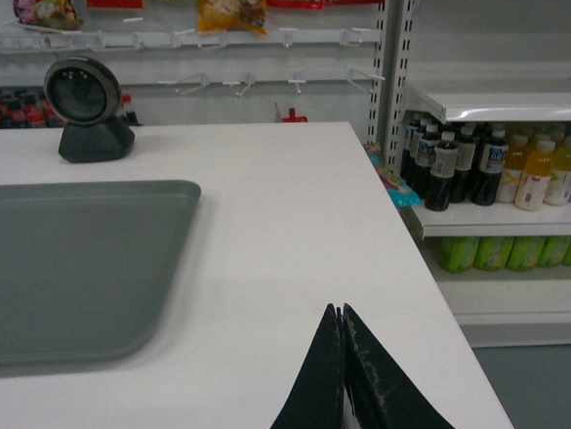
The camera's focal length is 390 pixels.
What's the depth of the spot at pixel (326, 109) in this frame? 123.8 centimetres.
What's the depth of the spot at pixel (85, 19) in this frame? 108.3 centimetres.
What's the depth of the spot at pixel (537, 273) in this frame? 125.3 centimetres.
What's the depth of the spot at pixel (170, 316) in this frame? 29.7 centimetres.
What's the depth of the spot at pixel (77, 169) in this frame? 56.6 centimetres.
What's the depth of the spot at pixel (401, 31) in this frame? 113.6 centimetres.
